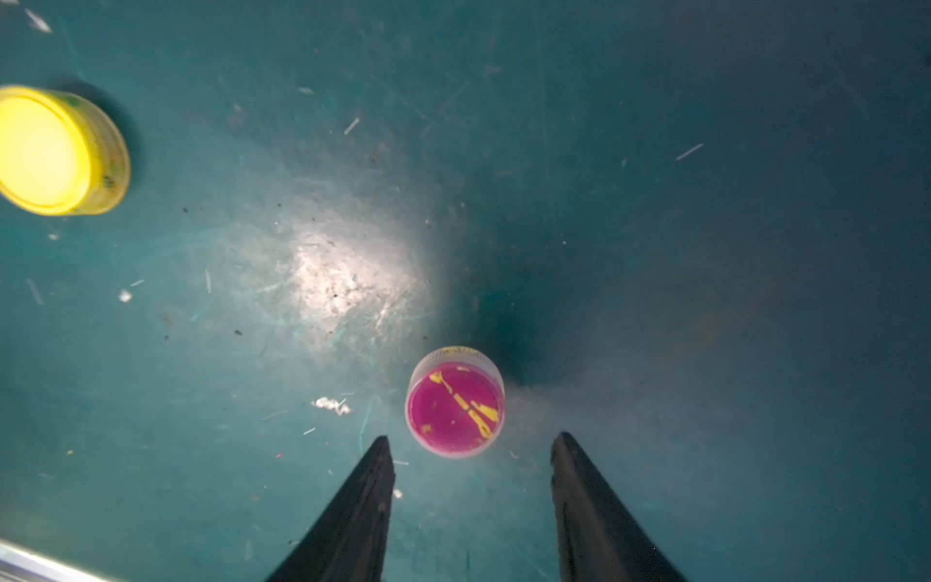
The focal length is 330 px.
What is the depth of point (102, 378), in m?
0.12
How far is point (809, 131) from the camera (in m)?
0.10
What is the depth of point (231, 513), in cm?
13.2
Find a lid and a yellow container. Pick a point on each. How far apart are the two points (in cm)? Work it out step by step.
Lid: pixel (457, 398), depth ≈ 9.0 cm
Yellow container: pixel (82, 144), depth ≈ 9.3 cm
Gap across the image ≈ 12.7 cm
Depth gap = 9.3 − 9.0 = 0.3 cm
Straight-line distance = √(gap across the image² + depth gap²) = √(12.7² + 0.3²) = 12.7 cm
